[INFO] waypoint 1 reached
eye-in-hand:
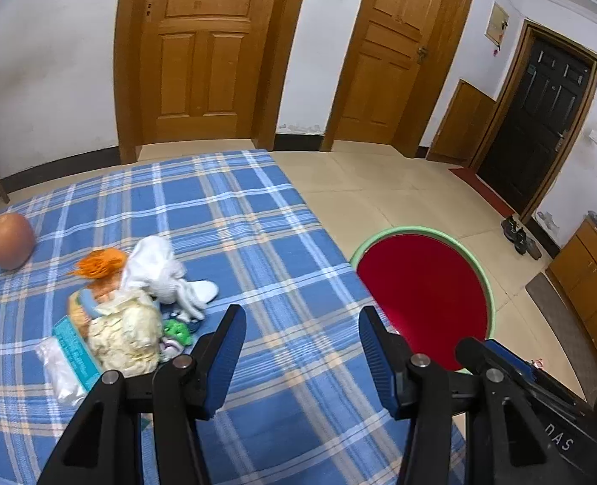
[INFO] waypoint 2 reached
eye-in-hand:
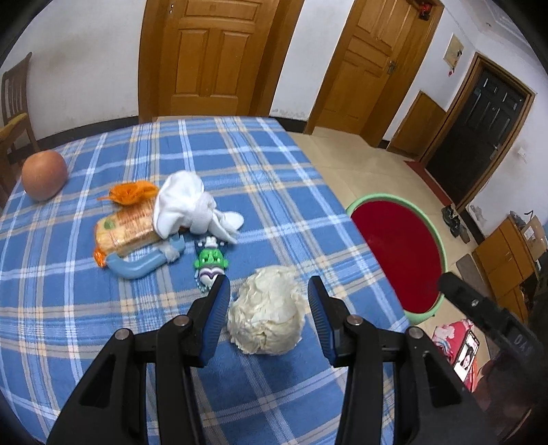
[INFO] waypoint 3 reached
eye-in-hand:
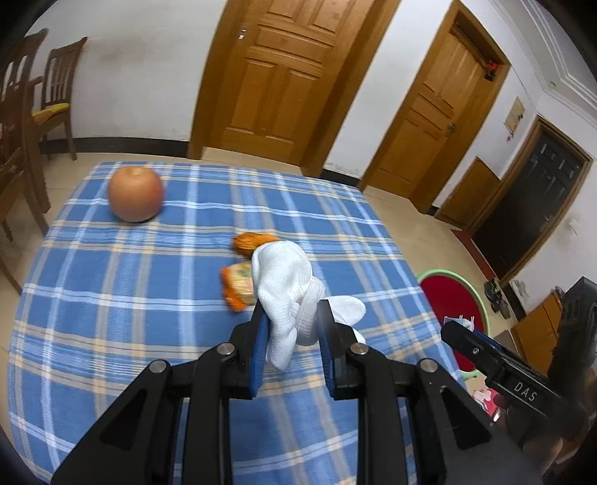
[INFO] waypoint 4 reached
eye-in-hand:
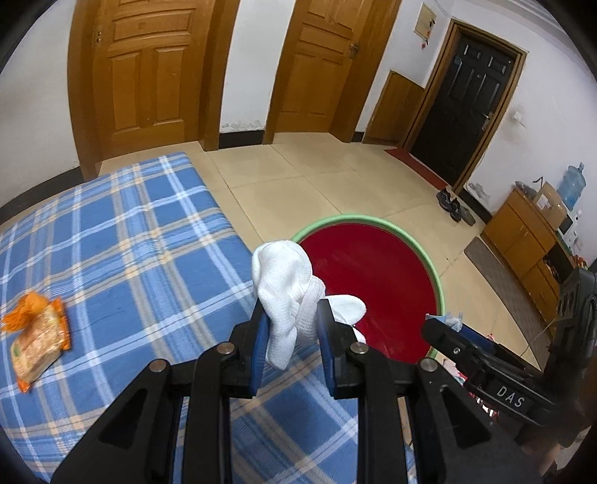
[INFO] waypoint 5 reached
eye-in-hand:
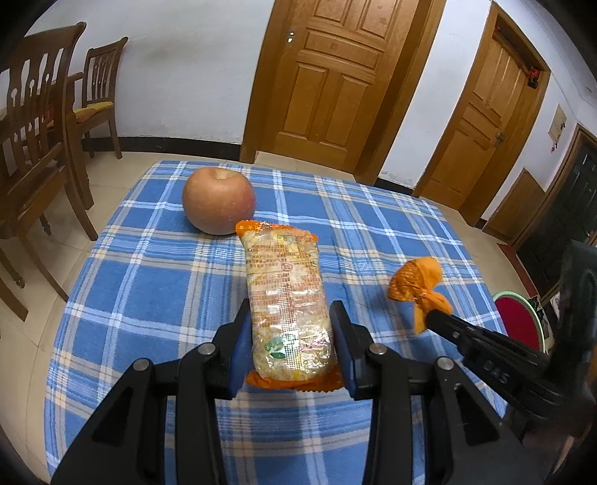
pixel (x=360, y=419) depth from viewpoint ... 0.135 metres
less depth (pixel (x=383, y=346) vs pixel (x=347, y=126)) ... pixel (x=383, y=346)
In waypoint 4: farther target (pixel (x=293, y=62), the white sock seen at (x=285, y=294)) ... pixel (x=293, y=62)
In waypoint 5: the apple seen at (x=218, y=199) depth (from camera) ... 0.196 metres
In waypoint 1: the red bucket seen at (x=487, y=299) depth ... 0.322 metres
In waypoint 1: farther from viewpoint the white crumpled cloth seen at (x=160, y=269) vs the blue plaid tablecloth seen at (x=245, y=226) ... the blue plaid tablecloth
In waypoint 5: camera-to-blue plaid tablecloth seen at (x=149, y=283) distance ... 0.173 metres
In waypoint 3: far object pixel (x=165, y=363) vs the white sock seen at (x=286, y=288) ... the white sock seen at (x=286, y=288)
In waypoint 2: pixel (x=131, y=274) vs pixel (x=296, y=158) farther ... pixel (x=296, y=158)
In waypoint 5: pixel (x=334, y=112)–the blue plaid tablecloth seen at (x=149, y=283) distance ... 1.671 metres
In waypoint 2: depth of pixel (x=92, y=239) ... 0.159 metres
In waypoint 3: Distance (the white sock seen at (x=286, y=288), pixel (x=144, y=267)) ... 0.177 metres
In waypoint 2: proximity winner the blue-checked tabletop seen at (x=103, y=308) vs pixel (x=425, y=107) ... the blue-checked tabletop seen at (x=103, y=308)
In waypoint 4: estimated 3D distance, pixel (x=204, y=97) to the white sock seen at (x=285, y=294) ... 1.597 metres
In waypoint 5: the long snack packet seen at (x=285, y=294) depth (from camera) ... 0.111 metres
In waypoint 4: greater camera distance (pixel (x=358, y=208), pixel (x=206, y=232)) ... pixel (x=358, y=208)
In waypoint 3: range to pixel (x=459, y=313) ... 0.436 metres
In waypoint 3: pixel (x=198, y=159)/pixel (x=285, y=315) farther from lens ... pixel (x=198, y=159)
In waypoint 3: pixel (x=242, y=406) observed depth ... 0.149 metres
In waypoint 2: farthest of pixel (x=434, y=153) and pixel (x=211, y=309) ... pixel (x=434, y=153)
